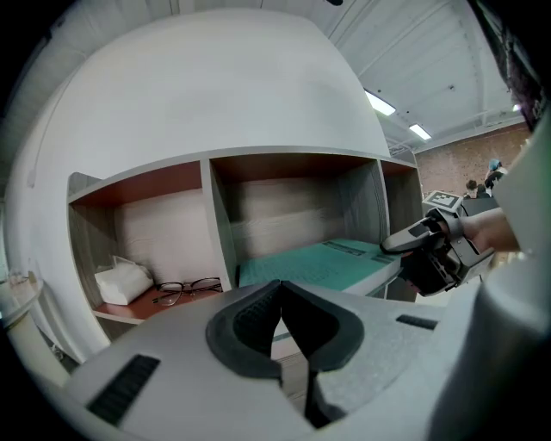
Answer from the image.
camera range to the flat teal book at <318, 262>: 20.5 cm
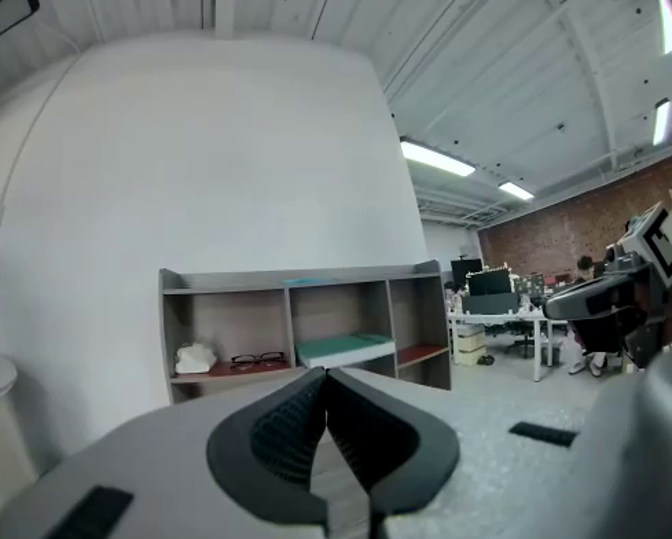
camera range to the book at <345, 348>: 50.7 cm
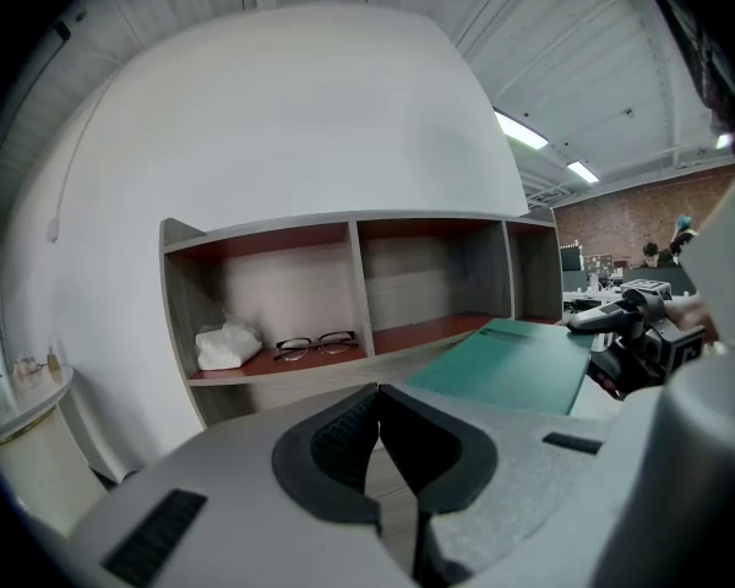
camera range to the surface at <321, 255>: 36.9 cm
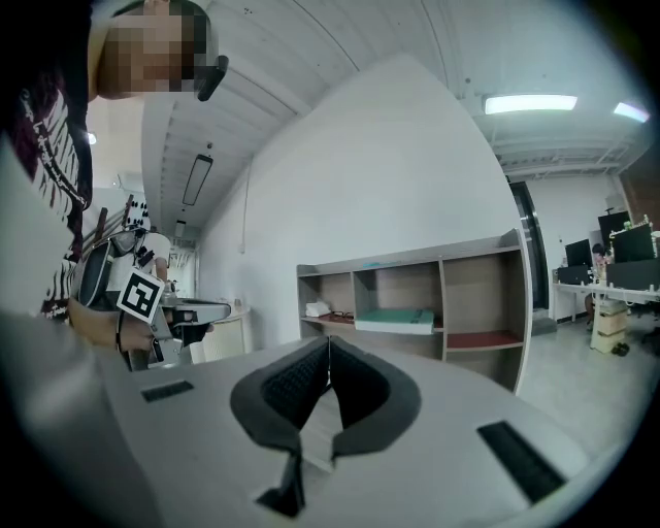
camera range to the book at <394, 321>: 43.3 cm
